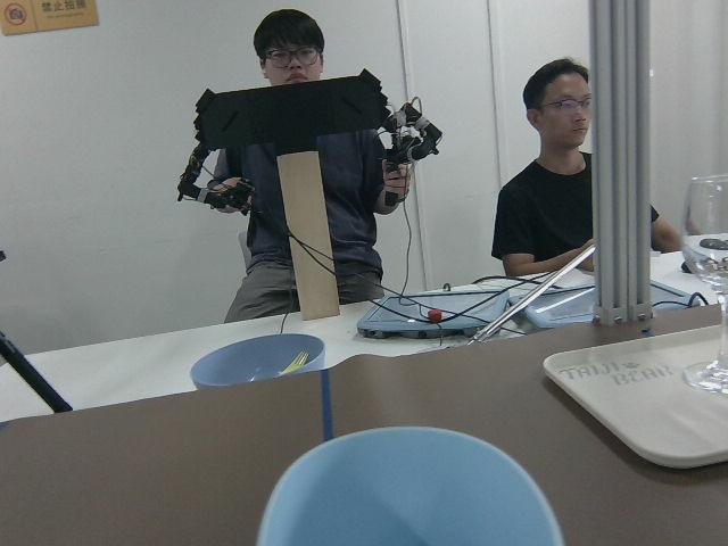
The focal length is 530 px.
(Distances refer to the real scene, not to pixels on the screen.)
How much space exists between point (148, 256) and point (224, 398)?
81.40 inches

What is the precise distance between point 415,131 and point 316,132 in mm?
272

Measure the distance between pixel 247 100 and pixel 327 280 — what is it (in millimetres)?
441

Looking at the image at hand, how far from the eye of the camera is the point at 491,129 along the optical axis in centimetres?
257.1

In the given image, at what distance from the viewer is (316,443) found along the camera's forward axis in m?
0.501

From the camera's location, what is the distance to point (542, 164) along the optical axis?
67.25 inches

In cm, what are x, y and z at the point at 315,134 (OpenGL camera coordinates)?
(-11.1, 32.1, -120.1)

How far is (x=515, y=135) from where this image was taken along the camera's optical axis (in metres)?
2.590

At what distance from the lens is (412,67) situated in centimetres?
246.6

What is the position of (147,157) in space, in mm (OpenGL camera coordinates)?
(-990, 540, -2411)

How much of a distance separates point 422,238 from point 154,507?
2.287 metres

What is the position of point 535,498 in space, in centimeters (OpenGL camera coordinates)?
(5.9, -7.7, -18.3)

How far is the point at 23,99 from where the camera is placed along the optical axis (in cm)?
231.0

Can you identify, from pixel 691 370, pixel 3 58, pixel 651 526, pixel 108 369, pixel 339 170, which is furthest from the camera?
pixel 3 58

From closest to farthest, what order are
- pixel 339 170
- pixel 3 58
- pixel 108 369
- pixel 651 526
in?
pixel 651 526
pixel 108 369
pixel 339 170
pixel 3 58

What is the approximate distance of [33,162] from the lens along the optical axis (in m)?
2.359

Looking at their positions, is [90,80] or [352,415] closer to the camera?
[352,415]

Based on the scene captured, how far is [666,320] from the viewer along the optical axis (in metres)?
0.679

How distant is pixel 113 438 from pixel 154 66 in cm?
220.4

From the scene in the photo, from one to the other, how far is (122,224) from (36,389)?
5.762ft

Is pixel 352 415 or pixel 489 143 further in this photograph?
pixel 489 143

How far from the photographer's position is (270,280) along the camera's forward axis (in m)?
1.512
